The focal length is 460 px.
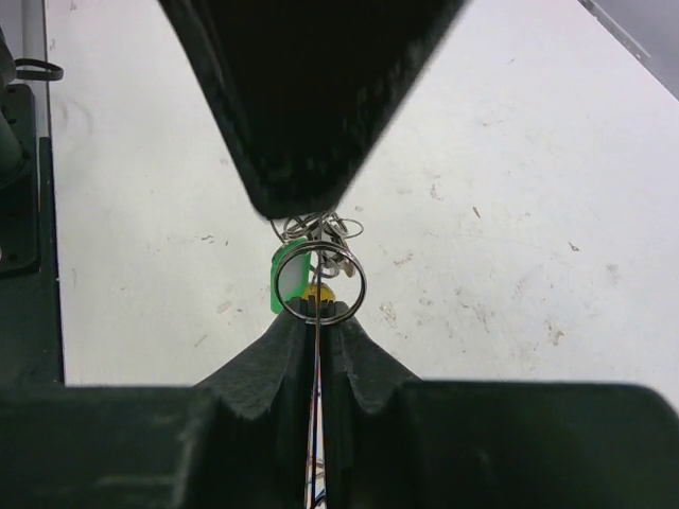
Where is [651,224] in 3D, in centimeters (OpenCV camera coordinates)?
(30.4, -3.0, 45.3)

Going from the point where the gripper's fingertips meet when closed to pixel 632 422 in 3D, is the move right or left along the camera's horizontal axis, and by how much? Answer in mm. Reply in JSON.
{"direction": "right", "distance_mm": 28}

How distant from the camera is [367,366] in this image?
90 mm

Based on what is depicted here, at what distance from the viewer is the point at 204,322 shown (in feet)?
1.063

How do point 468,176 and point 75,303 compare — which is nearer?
point 75,303

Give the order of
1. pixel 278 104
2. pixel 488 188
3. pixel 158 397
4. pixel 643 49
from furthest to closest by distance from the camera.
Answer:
pixel 643 49
pixel 488 188
pixel 278 104
pixel 158 397

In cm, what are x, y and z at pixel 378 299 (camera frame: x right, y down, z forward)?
(3.0, 3.5, 35.8)

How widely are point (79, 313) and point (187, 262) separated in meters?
0.081

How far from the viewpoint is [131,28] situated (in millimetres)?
485

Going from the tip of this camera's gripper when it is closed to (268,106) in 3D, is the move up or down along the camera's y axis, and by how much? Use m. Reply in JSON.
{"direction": "up", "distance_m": 0.037}

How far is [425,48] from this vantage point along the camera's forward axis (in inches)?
2.16

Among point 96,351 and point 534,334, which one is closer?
point 96,351

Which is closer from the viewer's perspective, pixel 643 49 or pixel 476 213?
pixel 476 213

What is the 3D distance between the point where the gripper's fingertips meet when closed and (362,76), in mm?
102

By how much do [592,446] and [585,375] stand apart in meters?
0.370

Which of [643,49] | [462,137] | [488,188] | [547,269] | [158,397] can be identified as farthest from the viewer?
[643,49]

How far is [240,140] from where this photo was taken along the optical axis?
62 millimetres

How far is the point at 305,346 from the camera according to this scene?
0.107 metres

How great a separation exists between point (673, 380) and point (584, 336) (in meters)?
0.073

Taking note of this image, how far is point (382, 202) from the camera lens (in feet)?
1.348

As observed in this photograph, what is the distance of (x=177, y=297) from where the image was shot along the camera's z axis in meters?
0.331

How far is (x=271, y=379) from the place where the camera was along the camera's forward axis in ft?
0.272

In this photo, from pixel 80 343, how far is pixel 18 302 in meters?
0.054

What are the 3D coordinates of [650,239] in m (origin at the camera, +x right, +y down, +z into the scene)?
(0.296, -0.015, 0.442)

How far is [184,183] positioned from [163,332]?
13.4 centimetres

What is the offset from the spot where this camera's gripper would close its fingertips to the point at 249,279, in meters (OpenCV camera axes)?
(-0.061, 0.001, 0.199)
